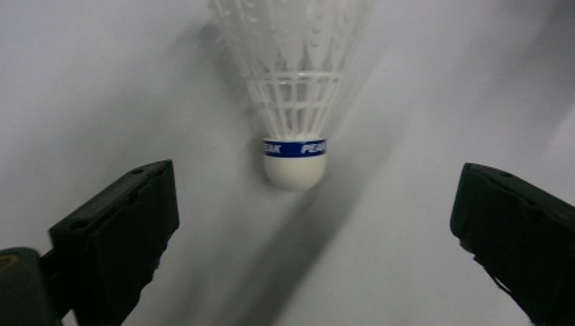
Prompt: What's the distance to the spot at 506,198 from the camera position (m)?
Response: 0.072 meters.

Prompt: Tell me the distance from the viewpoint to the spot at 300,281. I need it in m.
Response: 0.136 meters.

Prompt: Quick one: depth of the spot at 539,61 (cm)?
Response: 16.5 centimeters.

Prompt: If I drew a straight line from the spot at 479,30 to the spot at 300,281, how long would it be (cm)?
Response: 16.4 centimeters.

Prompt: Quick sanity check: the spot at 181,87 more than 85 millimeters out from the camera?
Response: Yes.

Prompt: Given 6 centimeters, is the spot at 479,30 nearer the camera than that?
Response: No.

